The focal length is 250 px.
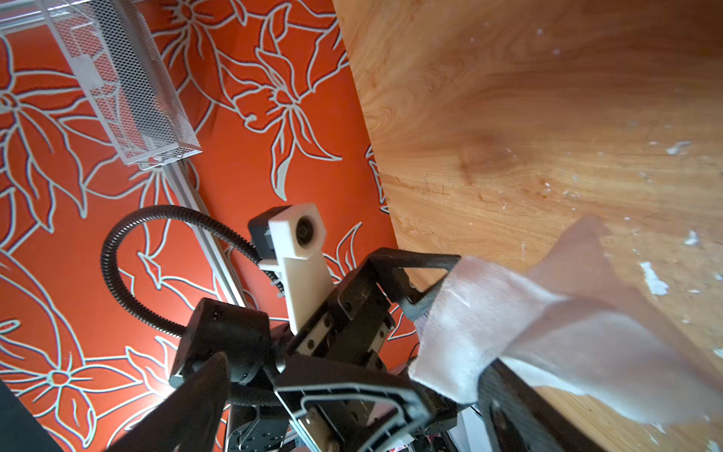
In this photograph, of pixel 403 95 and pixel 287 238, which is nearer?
pixel 287 238

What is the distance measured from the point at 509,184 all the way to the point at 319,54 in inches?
20.54

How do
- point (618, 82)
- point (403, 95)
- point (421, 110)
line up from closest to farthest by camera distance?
1. point (618, 82)
2. point (421, 110)
3. point (403, 95)

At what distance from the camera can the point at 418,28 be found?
282 millimetres

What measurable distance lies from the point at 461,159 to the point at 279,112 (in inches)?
17.68

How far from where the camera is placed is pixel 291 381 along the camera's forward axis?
5.33 inches

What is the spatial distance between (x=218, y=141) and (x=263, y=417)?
0.51 m

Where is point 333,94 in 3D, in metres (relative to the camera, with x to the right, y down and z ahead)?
(-0.049, -0.279, 0.601)

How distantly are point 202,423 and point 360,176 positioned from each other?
23.71 inches

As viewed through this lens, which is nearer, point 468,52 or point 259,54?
point 468,52

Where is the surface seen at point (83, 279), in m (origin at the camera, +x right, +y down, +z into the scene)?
(-0.588, 0.120, 0.550)

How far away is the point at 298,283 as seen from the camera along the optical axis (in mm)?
179

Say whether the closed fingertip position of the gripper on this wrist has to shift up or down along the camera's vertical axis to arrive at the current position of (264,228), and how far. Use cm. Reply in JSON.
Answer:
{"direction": "up", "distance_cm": 4.5}

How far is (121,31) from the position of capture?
0.38 m

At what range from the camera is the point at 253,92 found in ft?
1.85

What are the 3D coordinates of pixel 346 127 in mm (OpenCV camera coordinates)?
(-17, -214, 623)

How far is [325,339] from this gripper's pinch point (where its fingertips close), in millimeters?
84

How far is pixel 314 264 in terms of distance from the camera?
7.69 inches

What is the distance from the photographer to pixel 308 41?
569 millimetres

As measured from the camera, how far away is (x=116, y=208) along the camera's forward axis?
1.768 feet

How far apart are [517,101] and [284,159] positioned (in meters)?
0.51

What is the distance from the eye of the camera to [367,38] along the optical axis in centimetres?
41.4

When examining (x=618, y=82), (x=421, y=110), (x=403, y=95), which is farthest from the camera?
(x=403, y=95)

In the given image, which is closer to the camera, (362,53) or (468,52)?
(468,52)

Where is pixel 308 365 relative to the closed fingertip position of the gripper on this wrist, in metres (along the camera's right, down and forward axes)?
(-0.025, 0.024, 0.044)

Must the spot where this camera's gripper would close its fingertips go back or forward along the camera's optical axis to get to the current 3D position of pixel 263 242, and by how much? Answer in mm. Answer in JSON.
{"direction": "forward", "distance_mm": 90}

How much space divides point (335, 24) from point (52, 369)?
0.97m
